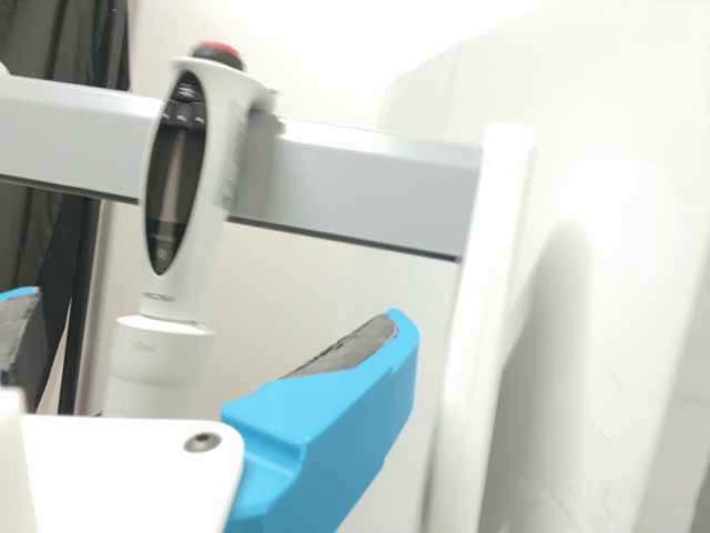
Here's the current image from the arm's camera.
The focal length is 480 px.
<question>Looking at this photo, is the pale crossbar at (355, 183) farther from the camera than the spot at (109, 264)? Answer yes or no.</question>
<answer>no</answer>
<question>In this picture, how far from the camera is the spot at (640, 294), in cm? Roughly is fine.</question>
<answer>19 centimetres</answer>
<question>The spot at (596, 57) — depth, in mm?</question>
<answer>224 millimetres</answer>
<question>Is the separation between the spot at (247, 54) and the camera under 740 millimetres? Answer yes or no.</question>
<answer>no</answer>
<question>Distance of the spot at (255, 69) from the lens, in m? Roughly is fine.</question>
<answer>1.04 metres</answer>
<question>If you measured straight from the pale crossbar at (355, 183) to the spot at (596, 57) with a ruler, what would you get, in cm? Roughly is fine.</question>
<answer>13 centimetres</answer>
